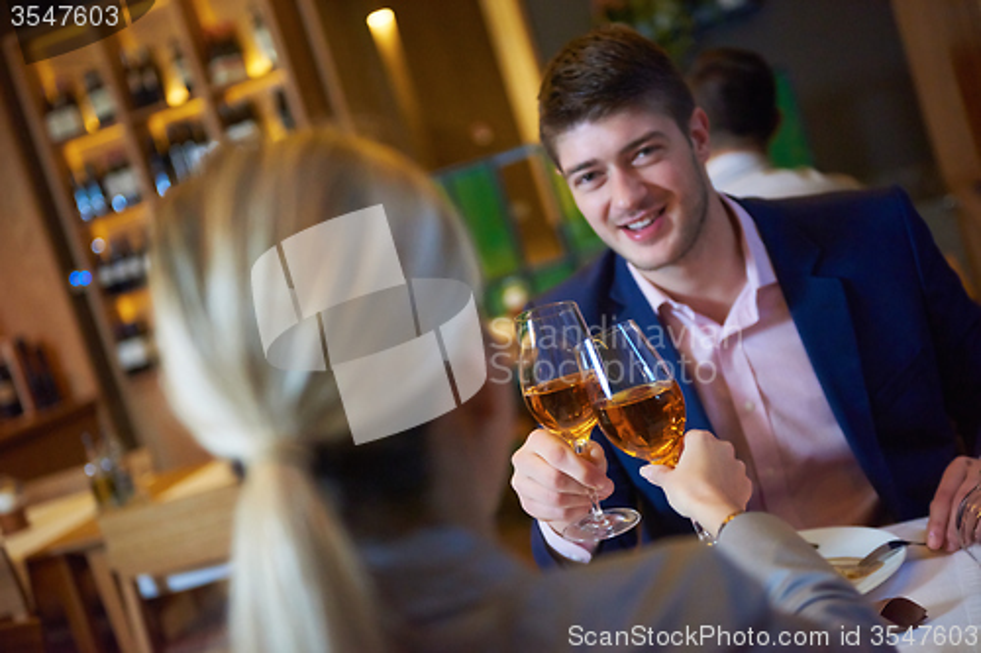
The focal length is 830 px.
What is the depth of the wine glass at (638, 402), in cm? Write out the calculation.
Edges: (619, 322), (671, 468)
Actual size ~ 15.5 cm
Size in the image = sqrt((671 - 619)**2 + (468 - 322)**2) = 155 px
Depth = focal length * actual size / size in the image = 830 * 15.5 / 155 = 83.0 cm
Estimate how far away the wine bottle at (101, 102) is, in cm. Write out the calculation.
Edges: (87, 71), (111, 124)
Actual size ~ 26.1 cm
Size in the image = sqrt((111 - 87)**2 + (124 - 71)**2) = 58 px
Depth = focal length * actual size / size in the image = 830 * 26.1 / 58 = 373.5 cm
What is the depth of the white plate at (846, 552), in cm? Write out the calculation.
Edges: (799, 530), (867, 593)
Actual size ~ 9.5 cm
Size in the image = sqrt((867 - 799)**2 + (593 - 530)**2) = 93 px
Depth = focal length * actual size / size in the image = 830 * 9.5 / 93 = 84.8 cm
